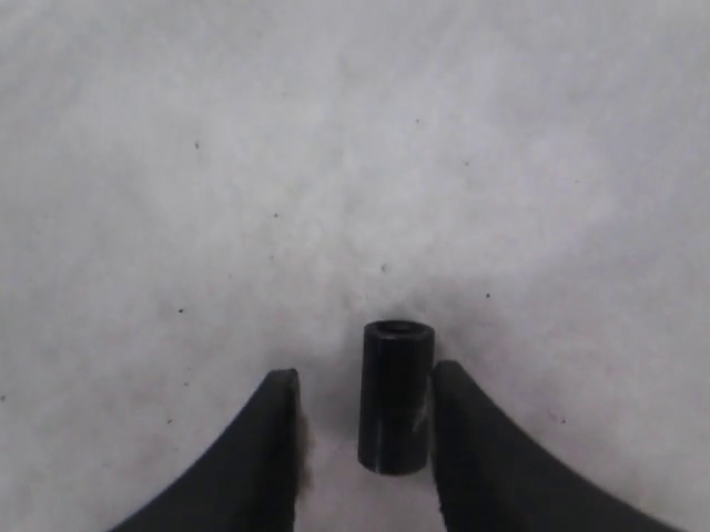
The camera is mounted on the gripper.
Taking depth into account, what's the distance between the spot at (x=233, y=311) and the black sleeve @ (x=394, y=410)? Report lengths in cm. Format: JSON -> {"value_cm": 4.6}
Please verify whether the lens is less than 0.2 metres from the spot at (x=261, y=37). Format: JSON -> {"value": true}
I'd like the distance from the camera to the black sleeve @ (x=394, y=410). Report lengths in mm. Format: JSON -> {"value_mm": 114}
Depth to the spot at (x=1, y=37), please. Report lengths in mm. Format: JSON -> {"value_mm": 132}
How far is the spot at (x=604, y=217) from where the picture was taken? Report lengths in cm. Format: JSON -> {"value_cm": 12.7}
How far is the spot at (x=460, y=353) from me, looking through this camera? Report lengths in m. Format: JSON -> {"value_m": 0.131}
